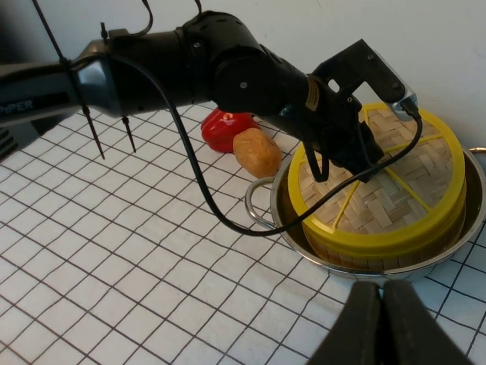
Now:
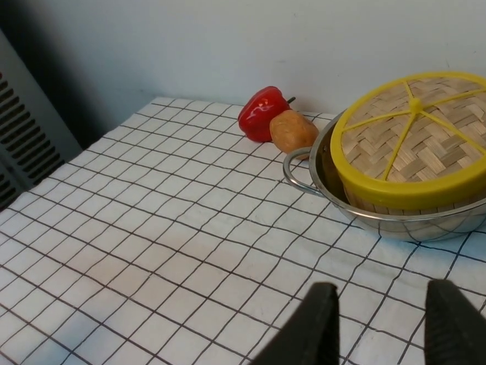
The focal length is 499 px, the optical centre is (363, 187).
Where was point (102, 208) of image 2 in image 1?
[58, 208]
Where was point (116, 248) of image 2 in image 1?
[73, 256]
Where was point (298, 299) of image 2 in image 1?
[252, 328]
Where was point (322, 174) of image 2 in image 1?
[281, 207]
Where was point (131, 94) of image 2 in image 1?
hidden
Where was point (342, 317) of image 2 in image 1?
[292, 351]
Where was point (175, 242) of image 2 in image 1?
[135, 255]
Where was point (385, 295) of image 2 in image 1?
hidden
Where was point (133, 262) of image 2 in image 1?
[90, 273]
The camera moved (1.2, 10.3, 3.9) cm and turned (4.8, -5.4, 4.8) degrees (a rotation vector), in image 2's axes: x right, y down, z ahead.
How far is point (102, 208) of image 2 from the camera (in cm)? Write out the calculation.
Match in image 1: (58, 208)
Lens distortion: small
With the camera's turn undone = (58, 208) rotated by (-4.8, 5.4, -4.8) degrees = (121, 271)
Shift in y = 271 - 208 = 63 px
Pixels from centre = 271 - 187 = 84 px
Depth = (focal length × move down - pixels from centre × move ahead) / shift = (499 × 10.3 - 84 × 3.9) / 63 = (5139.7 - 327.6) / 63 = 4812.1 / 63 = 76.4 cm
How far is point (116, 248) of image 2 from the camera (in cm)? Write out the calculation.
Match in image 1: (73, 256)
Lens distortion: small
With the camera's turn undone = (73, 256) rotated by (-4.8, 5.4, -4.8) degrees = (137, 316)
Shift in y = 316 - 248 = 68 px
Pixels from centre = 316 - 187 = 129 px
Depth = (focal length × move down - pixels from centre × move ahead) / shift = (499 × 10.3 - 129 × 3.9) / 68 = (5139.7 - 503.1) / 68 = 4636.6 / 68 = 68.2 cm
